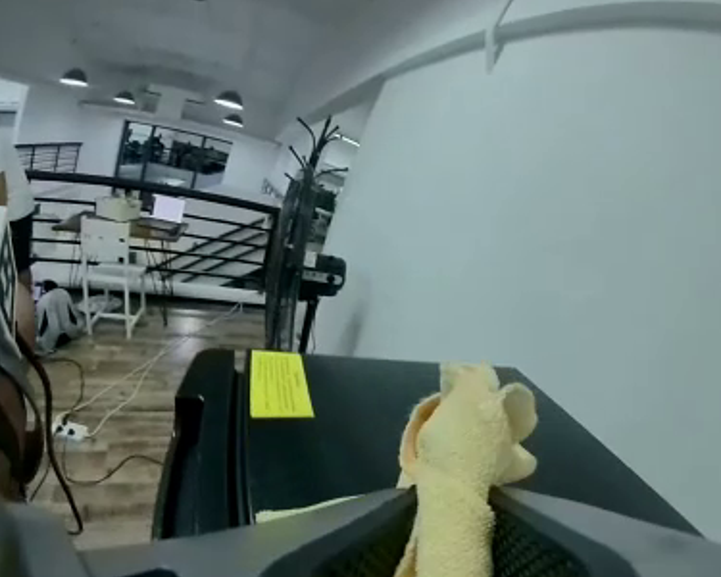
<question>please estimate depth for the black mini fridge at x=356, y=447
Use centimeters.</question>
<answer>approx. 17.6 cm</answer>
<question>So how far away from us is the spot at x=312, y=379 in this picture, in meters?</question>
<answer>approx. 0.237 m</answer>
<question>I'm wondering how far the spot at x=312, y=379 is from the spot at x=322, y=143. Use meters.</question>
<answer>approx. 1.750 m</answer>
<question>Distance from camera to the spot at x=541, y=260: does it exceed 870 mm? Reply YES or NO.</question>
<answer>NO</answer>
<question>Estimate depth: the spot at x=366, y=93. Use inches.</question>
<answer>approx. 84.2 in</answer>
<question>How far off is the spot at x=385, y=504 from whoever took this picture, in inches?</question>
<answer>approx. 3.2 in</answer>
